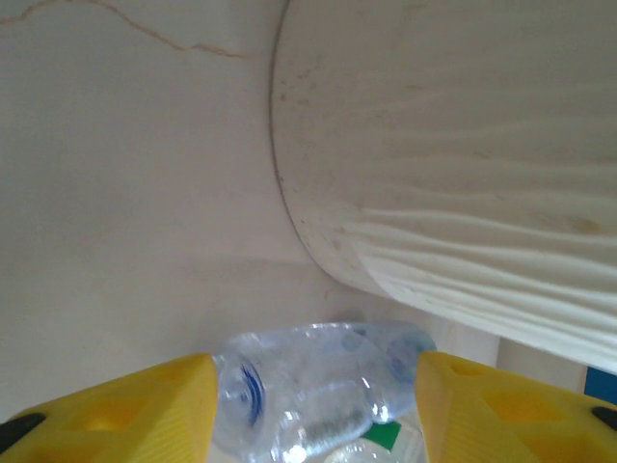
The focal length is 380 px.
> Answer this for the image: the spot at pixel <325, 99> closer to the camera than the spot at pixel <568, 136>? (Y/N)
N
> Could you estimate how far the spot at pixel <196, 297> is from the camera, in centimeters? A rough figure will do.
16 centimeters
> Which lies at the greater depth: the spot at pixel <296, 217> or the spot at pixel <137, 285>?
the spot at pixel <296, 217>
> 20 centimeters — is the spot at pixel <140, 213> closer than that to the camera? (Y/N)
Y
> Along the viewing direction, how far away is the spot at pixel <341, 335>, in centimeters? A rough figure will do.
19 centimeters
